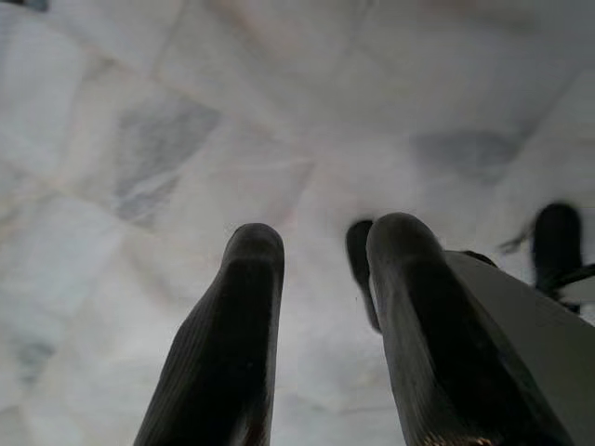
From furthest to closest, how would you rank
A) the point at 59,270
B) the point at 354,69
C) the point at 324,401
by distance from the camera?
the point at 59,270
the point at 324,401
the point at 354,69

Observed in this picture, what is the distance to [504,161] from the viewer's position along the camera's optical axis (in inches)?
23.68

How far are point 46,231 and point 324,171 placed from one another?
559 millimetres

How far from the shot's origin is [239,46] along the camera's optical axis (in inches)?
24.50

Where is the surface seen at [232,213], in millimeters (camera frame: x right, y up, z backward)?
(-117, 14, -658)

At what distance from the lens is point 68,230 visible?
72.3cm

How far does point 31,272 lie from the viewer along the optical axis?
2.513ft

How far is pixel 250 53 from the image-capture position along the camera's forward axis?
0.621m

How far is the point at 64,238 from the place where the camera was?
2.387 ft

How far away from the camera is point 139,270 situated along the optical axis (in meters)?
0.699

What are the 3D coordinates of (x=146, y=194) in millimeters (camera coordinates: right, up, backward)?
(-276, 48, -675)

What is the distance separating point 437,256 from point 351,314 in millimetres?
594

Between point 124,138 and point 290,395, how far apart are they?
1.806ft

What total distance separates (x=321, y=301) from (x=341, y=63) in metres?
0.398

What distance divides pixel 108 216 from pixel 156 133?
18.1 cm

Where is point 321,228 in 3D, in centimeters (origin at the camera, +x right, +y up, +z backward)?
(3.6, -1.2, -64.3)

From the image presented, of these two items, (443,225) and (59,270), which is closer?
(443,225)

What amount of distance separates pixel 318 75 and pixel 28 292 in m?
0.724

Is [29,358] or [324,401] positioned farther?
[29,358]

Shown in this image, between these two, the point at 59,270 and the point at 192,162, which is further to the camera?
the point at 59,270

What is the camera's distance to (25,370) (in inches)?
31.49

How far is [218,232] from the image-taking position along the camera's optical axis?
2.184ft

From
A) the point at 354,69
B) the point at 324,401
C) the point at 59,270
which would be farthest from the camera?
the point at 59,270
